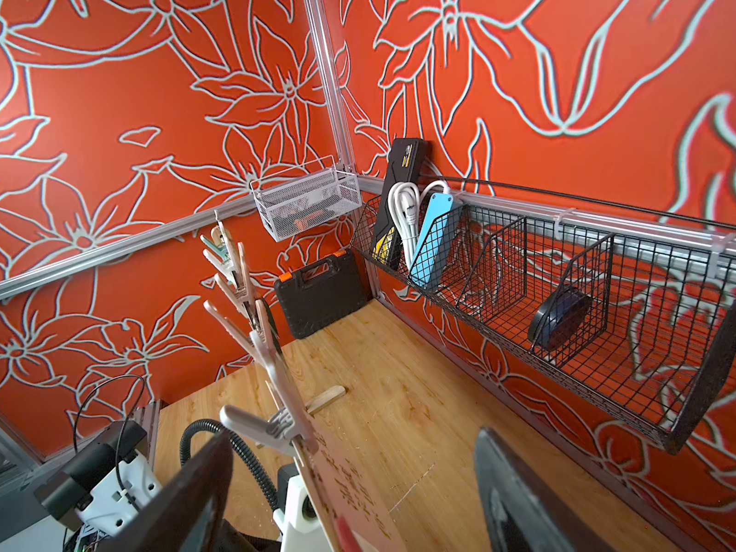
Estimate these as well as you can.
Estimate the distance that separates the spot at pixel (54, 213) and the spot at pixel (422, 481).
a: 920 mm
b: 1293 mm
a: 920 mm
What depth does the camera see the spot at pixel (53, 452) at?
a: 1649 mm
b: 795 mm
b: 795 mm
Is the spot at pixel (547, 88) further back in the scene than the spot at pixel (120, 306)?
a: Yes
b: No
b: No
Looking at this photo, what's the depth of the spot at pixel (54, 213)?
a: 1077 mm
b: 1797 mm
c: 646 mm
c: 646 mm
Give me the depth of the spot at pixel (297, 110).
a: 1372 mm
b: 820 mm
b: 820 mm
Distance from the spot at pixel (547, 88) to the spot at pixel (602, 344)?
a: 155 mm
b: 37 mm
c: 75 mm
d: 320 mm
d: 320 mm
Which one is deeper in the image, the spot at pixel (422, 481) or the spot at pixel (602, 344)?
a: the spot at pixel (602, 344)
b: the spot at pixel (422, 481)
b: the spot at pixel (422, 481)
